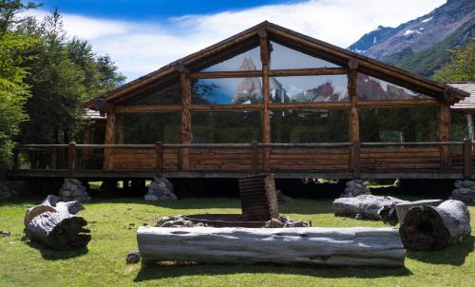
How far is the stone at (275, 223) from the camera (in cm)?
918.0
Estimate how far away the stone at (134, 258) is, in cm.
813.3
